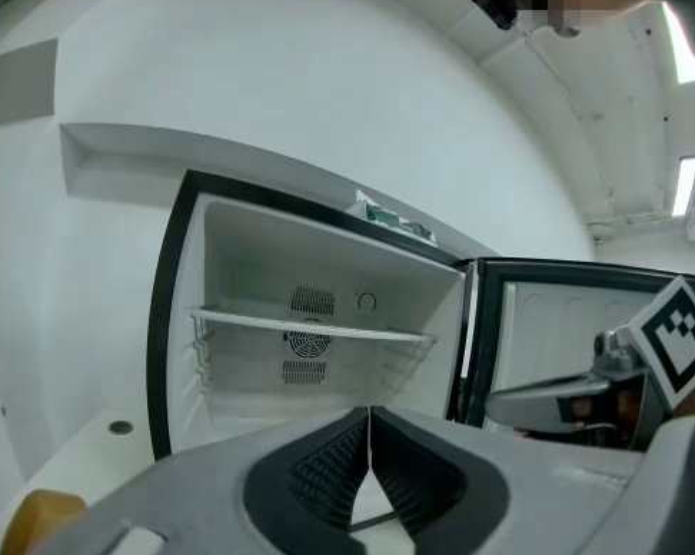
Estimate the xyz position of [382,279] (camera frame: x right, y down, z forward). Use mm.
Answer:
(73, 4, 447)

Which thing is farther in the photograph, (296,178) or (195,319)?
(296,178)

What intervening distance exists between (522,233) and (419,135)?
871 millimetres

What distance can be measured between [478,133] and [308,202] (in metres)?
1.207

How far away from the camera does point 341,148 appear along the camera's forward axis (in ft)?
1.850

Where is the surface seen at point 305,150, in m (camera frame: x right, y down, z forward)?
(-0.112, -0.323, 0.521)

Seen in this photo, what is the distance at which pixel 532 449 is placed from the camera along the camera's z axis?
1.58 inches

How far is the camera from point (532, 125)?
1.484 m

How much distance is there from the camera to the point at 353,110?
1.951ft

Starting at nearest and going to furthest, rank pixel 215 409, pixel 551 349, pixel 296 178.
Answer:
pixel 551 349 → pixel 215 409 → pixel 296 178

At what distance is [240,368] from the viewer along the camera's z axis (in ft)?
1.228

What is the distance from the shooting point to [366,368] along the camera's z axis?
1.550 ft

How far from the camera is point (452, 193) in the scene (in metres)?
0.747

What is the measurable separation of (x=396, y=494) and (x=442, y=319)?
31.2cm

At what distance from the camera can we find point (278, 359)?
1.322 feet

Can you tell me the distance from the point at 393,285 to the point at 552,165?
266.4 cm

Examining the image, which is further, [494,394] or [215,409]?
[215,409]

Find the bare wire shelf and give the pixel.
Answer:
(313, 325)
